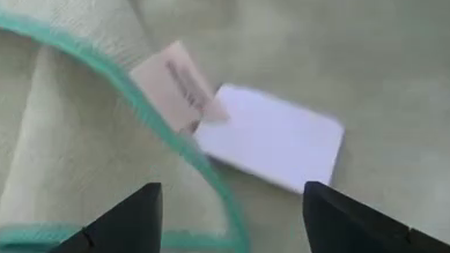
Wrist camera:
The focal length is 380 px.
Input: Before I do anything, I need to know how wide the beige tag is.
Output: 2.5 cm
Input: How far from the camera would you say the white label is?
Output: 14.5 cm
